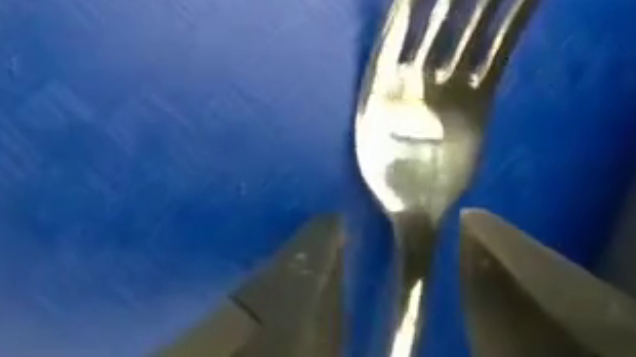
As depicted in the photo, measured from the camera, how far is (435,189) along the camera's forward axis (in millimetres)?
112

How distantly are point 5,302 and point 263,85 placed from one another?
0.05 meters

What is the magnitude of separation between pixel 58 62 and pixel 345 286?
0.191ft

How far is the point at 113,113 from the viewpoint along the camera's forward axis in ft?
0.30

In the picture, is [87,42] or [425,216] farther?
[425,216]

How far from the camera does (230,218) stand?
0.10 m

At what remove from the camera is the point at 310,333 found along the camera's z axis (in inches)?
2.88

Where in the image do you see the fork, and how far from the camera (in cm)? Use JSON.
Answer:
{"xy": [421, 148], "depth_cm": 10.9}

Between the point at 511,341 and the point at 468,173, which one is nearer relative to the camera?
the point at 511,341

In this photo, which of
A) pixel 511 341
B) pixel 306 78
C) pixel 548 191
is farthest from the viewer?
pixel 548 191

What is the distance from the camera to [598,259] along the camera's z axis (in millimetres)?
133

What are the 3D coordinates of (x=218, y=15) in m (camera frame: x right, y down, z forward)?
(-0.014, -0.023, 0.094)

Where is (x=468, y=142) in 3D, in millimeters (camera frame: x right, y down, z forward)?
(26, -6, 113)

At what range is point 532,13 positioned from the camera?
0.11 metres

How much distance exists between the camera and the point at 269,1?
9.7cm

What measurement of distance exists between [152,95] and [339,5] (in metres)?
0.03

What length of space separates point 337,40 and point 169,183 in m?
0.03

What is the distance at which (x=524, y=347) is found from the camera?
0.08m
